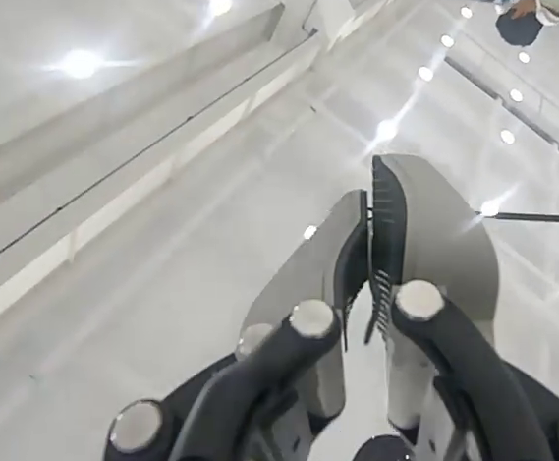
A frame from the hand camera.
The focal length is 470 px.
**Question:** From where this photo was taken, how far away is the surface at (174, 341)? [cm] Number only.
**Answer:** 487

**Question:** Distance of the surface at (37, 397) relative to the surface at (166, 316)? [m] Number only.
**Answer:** 1.50

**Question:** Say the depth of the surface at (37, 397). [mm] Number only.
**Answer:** 4999

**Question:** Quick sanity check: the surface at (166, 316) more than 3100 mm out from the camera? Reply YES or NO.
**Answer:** YES.

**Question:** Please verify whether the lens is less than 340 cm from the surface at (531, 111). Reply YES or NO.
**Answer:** NO.

